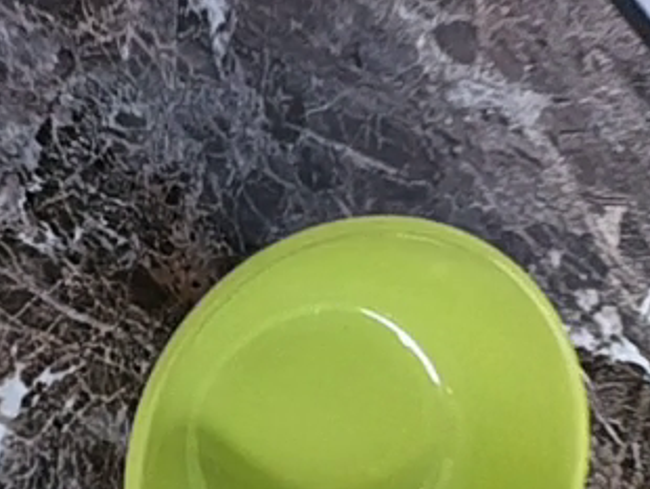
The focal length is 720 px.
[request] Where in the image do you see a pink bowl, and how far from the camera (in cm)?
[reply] I can't find the pink bowl in this picture.
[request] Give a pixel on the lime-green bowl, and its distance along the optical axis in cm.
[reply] x=357, y=462, 18.8cm
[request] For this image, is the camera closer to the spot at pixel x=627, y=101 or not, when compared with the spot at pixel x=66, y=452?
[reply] No.
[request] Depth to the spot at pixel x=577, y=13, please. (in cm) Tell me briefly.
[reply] 24.5cm from the camera.
